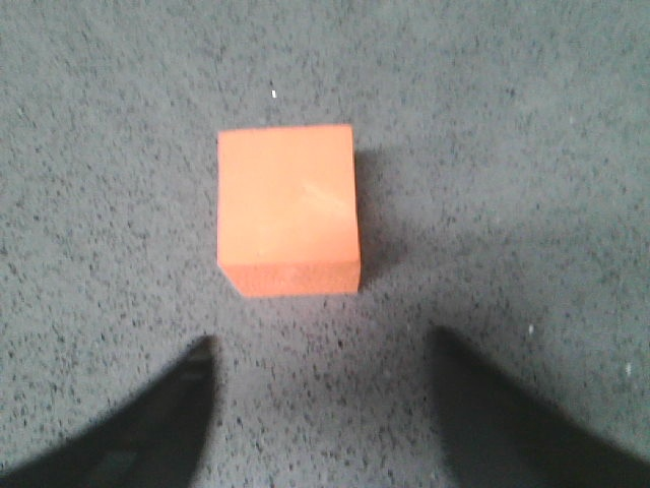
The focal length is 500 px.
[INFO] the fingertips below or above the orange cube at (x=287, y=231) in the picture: below
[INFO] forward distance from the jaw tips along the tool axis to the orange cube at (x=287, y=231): 3.8 in
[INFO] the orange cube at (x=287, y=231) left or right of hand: left
